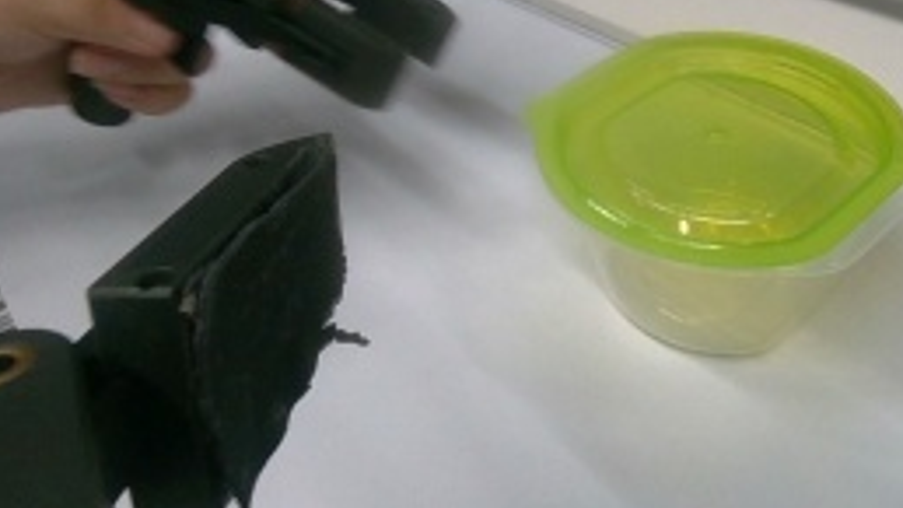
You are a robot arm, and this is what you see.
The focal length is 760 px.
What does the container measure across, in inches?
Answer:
Probably around 4.3 inches.
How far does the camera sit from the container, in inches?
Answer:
8.8 inches, roughly.
